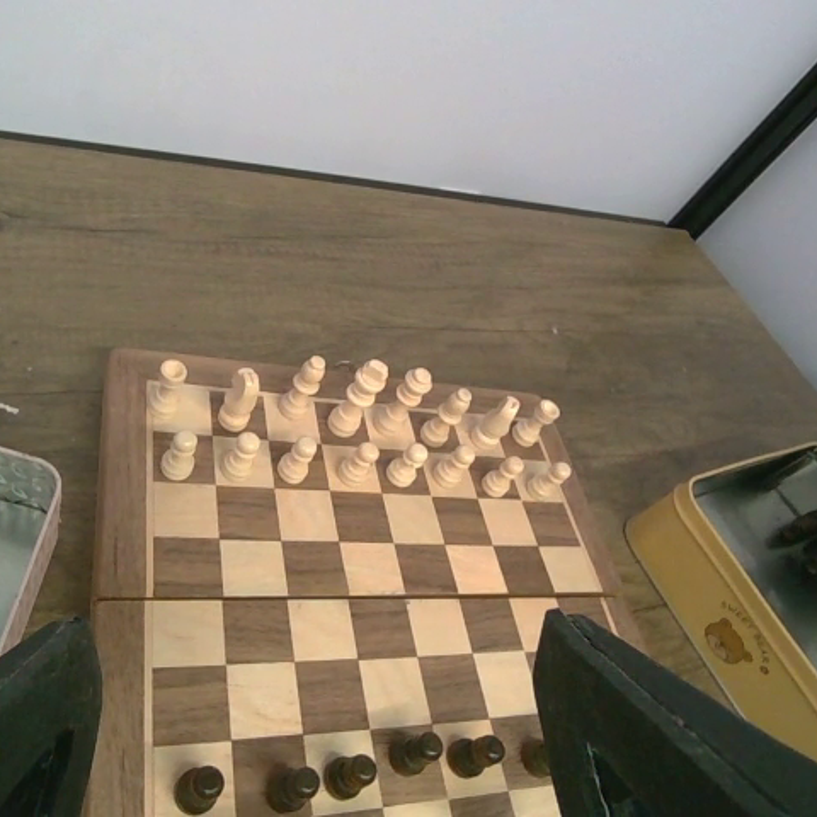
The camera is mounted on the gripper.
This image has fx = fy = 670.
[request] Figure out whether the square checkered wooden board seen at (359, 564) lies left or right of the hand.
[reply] Right.
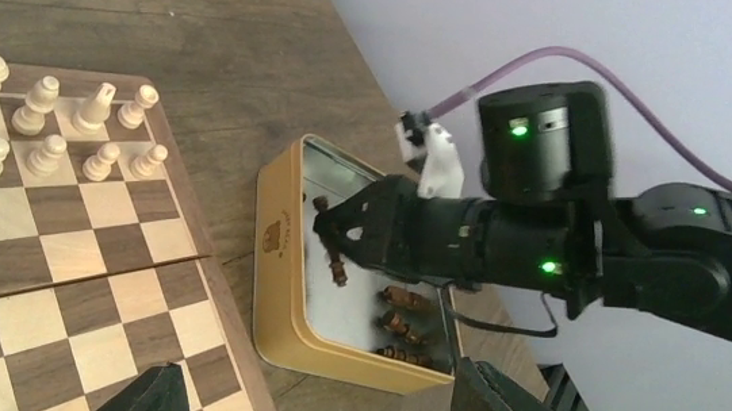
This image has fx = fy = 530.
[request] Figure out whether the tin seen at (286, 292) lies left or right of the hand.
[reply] Left.
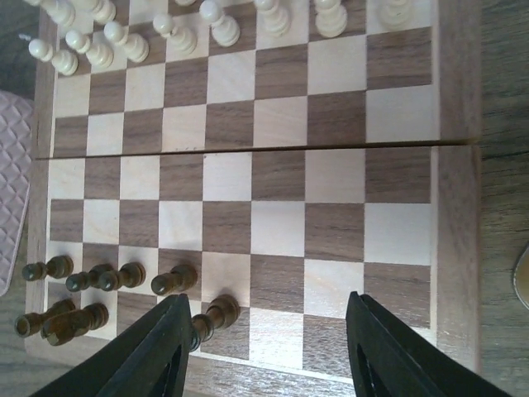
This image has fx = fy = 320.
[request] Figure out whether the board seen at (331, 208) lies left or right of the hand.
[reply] Right.
